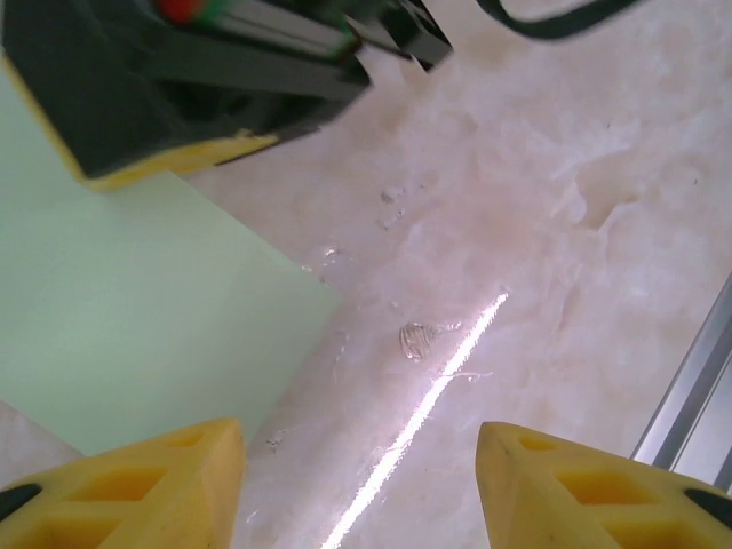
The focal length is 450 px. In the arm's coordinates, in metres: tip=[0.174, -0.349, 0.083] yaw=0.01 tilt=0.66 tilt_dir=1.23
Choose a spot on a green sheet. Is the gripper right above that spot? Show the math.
Green sheet: pixel (153, 319)
Where the gripper would land: (311, 404)
Offset right in the image ≈ -0.055 m
Offset up in the image ≈ 0.030 m
Image right, in the arm's axes = (cos(yaw), sin(yaw)) = (cos(0.01), sin(0.01)) = (1.000, 0.010)
Image up, in the arm's axes = (-sin(yaw), cos(yaw)) = (-0.010, 1.000)
Move = offset right × image right + offset up × image up = -0.055 × (1.000, 0.010) + 0.030 × (-0.010, 1.000) = (-0.055, 0.029) m
New position = tip + move = (0.174, -0.349) + (-0.055, 0.029) = (0.119, -0.320) m
Distance to move = √((-0.055)² + 0.029²) = 0.062 m
Lined up (within 0.02 m)? 0.062 ≥ 0.02, so no
